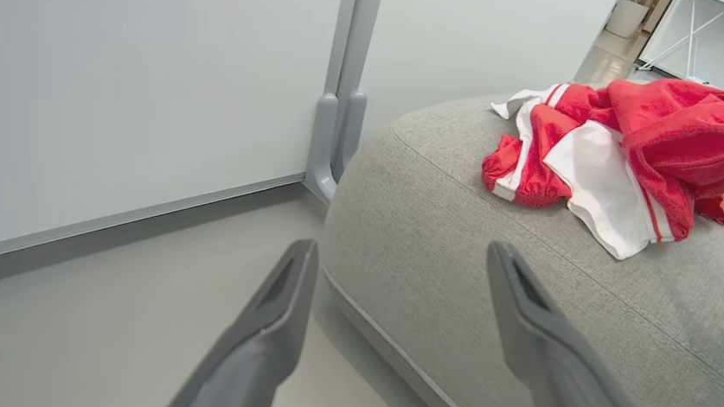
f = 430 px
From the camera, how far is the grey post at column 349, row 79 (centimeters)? 76.1 cm
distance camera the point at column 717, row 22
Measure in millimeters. 3074 mm
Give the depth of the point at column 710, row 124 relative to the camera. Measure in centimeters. 30.1 cm
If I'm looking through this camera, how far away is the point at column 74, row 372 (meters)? 0.501 m
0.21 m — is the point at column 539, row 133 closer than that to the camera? nope
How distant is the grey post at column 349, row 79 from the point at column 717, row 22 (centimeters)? 380.6 cm
